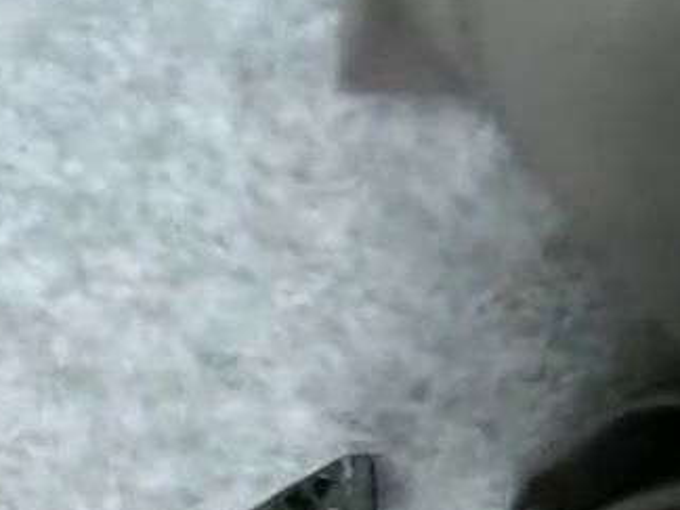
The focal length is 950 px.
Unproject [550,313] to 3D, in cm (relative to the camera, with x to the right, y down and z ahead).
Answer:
(2.4, 0.7, 10.9)

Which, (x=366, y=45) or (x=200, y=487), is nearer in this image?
(x=366, y=45)

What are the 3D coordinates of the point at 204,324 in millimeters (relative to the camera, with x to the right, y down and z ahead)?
(-16, 8, 114)

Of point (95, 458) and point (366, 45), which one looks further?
point (95, 458)

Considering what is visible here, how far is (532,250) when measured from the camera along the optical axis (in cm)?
10.6

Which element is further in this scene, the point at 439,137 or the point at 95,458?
the point at 95,458

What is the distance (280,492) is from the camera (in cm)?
11.5

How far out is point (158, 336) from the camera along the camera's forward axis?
11.5cm

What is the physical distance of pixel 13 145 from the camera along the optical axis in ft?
0.350

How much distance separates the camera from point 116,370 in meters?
0.117

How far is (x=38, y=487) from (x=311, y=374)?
0.132 ft

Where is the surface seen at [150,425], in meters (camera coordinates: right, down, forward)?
(-0.024, 0.021, 0.120)

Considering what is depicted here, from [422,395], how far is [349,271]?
0.061 feet

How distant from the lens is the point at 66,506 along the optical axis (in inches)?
4.99

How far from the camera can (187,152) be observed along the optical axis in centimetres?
10.5

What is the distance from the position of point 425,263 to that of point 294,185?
0.055 feet

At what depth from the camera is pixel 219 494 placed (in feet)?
0.406

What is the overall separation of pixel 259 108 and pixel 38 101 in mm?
23

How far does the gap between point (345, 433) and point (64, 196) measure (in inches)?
1.70

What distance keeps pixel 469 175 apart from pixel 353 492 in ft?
0.133

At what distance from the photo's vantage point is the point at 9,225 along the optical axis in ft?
0.363
